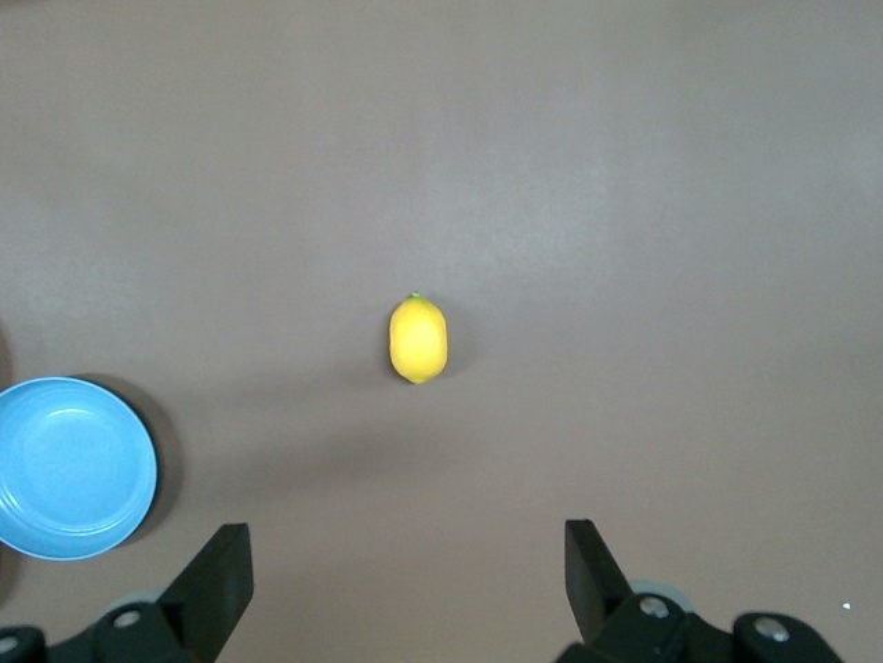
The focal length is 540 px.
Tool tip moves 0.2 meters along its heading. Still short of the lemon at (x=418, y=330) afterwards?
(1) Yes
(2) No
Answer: 1
